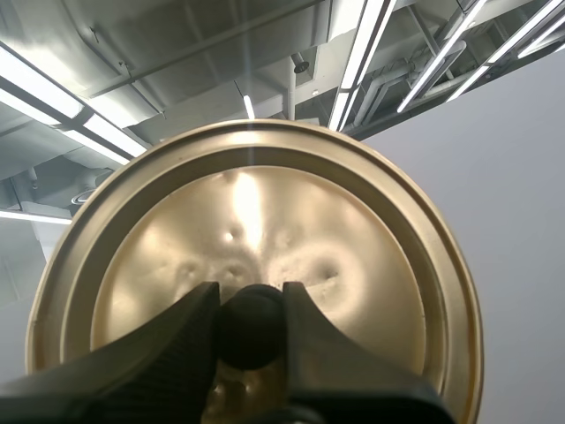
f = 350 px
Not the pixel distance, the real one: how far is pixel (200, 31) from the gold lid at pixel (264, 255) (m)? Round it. 2.2 m.
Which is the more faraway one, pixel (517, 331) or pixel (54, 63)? Pixel (54, 63).
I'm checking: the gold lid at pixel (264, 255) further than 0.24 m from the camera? Nope.
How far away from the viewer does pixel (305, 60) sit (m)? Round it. 3.0 m.
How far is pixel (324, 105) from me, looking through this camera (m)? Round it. 3.9 m.
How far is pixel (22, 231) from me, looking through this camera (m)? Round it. 2.5 m.
